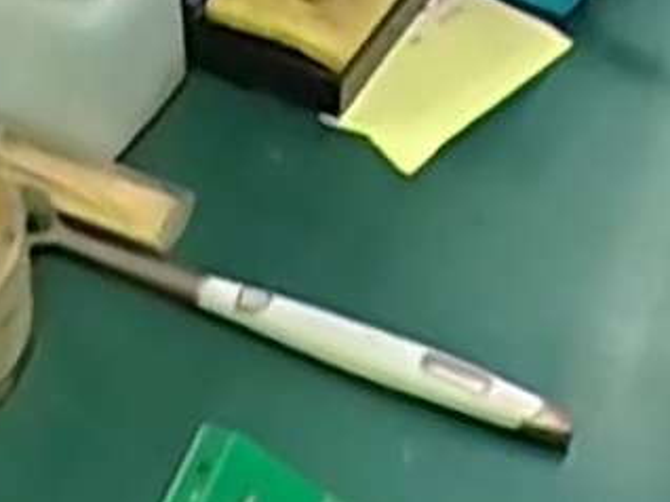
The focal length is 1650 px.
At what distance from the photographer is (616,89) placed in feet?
2.018

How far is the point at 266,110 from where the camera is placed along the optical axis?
21.81 inches

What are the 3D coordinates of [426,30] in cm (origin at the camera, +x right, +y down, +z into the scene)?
(3.3, -7.8, 58.9)

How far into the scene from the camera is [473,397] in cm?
45.4

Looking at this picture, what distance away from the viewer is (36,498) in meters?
0.453

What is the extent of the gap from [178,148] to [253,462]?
0.279 metres

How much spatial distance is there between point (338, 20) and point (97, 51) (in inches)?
4.02

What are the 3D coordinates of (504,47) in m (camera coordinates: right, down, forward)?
(0.062, -0.074, 0.602)

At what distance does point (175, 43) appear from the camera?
1.717ft

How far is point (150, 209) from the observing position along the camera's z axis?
0.501 meters

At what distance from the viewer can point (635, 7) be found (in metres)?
0.609

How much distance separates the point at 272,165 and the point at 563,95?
5.23 inches

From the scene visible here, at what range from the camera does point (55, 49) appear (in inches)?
19.37

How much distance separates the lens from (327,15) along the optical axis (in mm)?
564

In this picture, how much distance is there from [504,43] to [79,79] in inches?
6.67

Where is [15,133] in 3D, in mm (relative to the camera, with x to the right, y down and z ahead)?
(-100, -37, 518)
